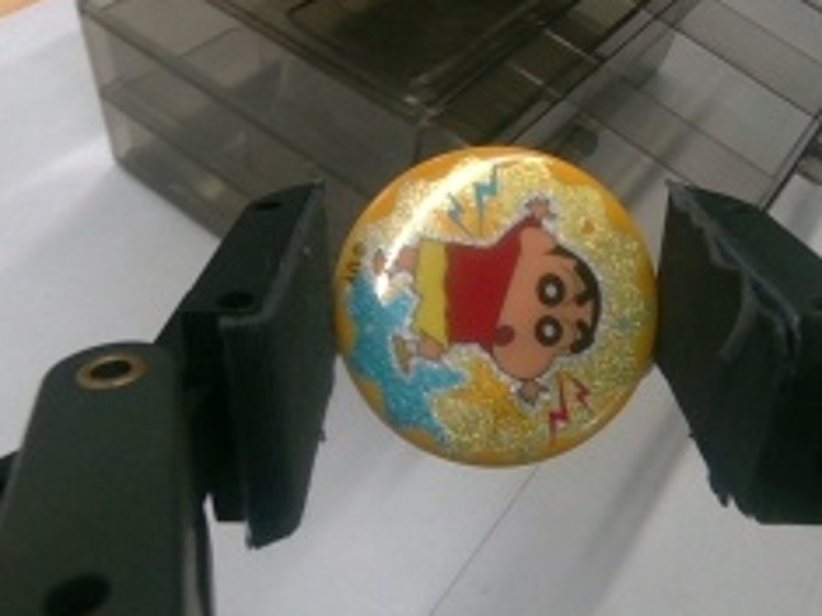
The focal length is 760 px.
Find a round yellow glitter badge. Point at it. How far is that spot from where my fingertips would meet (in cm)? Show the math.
Where the fingertips would meet: at (478, 286), depth ≈ 10.8 cm
Round yellow glitter badge: at (494, 306), depth ≈ 9.0 cm
Ahead = object depth − fingertip depth = 9.0 − 10.8 = -1.8 cm
Right of the fingertips ≈ 0.1 cm
Down from the fingertips ≈ 0.3 cm
Straight-line distance = √(ahead² + right² + down²) = √((-1.8)² + 0.1² + 0.3²) = 1.8 cm
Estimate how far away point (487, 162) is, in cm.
9.4
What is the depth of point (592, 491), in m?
0.248
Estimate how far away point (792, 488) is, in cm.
7.6
